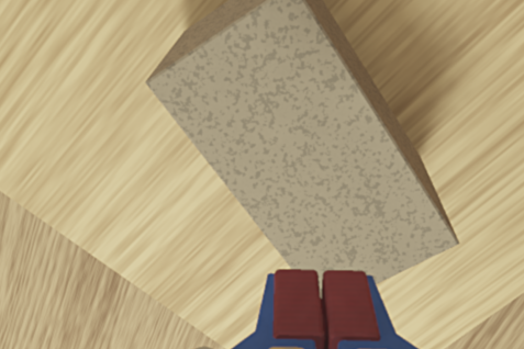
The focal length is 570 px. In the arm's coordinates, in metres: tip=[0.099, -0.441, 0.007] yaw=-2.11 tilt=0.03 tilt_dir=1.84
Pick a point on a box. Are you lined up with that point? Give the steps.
Box: pixel (302, 132)
Where the gripper would land: (311, 165)
Gap right in the picture ≈ -0.004 m
Gap up in the picture ≈ 0.012 m
Picture right, in the arm's axes = (cos(yaw), sin(yaw)) = (cos(-2.11), sin(-2.11)) = (-0.513, -0.858)
Picture up, in the arm's axes = (-sin(yaw), cos(yaw)) = (0.858, -0.513)
Move = gap right * picture right + gap up * picture up = -0.004 * (-0.513, -0.858) + 0.012 * (0.858, -0.513) = (0.012, -0.003) m
Goal = tip + move = (0.099, -0.441) + (0.012, -0.003) = (0.111, -0.444) m
Distance to move = sqrt(0.012^2 + (-0.003)^2) = 0.012 m
Lined up (within 0.02 m)? 0.012 < 0.02, so yes
